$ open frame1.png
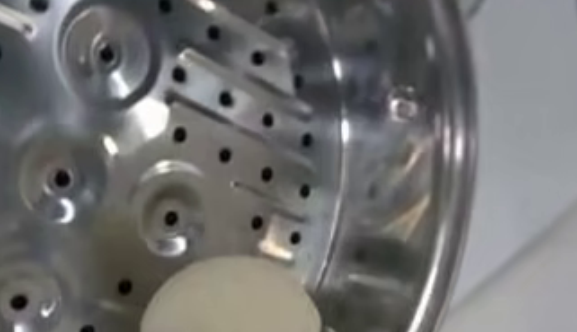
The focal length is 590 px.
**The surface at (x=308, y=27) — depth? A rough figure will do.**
around 0.28 m

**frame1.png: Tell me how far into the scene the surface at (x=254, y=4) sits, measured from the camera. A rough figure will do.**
around 0.27 m

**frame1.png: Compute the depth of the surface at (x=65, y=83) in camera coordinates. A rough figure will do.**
around 0.22 m

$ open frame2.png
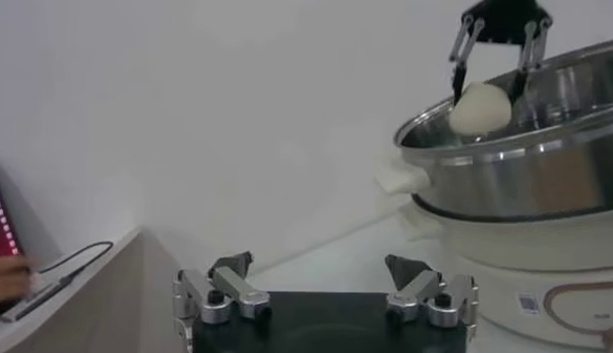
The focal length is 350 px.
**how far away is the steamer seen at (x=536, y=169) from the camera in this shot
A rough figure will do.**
around 0.27 m

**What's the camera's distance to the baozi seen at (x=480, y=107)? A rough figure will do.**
around 0.40 m

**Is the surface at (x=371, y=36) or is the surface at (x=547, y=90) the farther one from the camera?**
the surface at (x=371, y=36)

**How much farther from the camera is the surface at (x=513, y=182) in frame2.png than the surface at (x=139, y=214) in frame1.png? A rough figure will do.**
0.05 m

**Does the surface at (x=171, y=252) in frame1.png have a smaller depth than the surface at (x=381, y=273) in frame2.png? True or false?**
true

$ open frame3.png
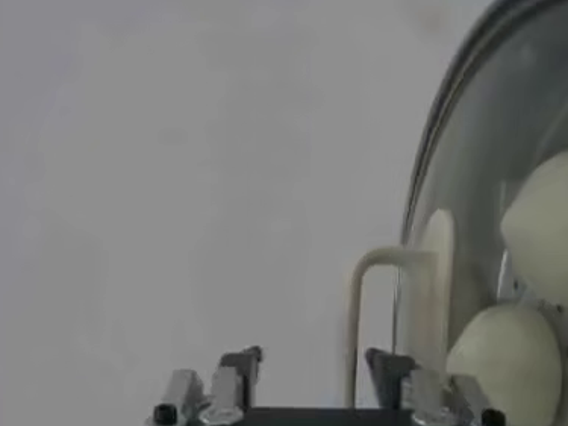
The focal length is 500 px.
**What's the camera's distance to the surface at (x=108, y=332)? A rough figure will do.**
around 0.53 m

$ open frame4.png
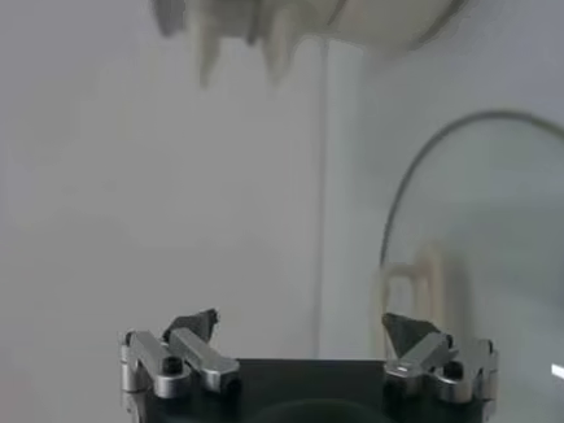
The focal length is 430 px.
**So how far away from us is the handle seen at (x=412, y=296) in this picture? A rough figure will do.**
around 0.39 m

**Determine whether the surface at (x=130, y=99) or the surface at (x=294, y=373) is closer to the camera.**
the surface at (x=294, y=373)

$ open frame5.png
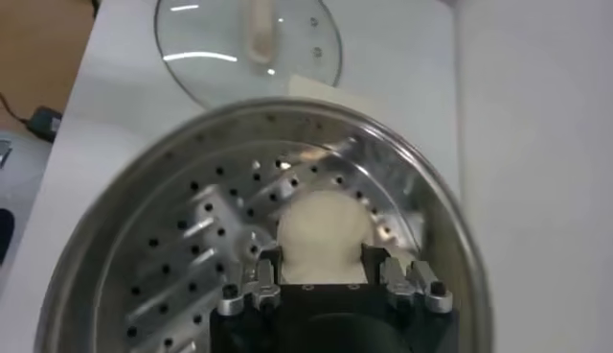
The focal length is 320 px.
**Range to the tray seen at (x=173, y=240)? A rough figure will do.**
around 0.25 m

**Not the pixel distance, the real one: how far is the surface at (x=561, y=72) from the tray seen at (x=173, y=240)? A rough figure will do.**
around 0.53 m

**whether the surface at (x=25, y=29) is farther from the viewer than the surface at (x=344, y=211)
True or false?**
true

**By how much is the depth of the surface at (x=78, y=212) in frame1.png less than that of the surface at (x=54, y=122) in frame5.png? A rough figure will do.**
0.78 m

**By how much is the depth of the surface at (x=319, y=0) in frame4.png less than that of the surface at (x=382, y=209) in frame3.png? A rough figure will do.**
0.25 m

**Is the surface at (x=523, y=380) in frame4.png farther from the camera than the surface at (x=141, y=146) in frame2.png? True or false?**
false

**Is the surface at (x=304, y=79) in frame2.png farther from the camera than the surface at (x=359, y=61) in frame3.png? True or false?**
true

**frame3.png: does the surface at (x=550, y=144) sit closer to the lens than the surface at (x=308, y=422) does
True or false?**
false

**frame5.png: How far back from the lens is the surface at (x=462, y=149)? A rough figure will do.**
around 0.57 m

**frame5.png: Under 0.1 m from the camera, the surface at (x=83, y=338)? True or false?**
false

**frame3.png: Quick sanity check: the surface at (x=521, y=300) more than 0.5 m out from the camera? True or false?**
false

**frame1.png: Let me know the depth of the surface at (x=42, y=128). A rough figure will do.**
around 0.22 m

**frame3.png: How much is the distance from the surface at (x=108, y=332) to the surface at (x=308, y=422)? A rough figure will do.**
around 0.42 m

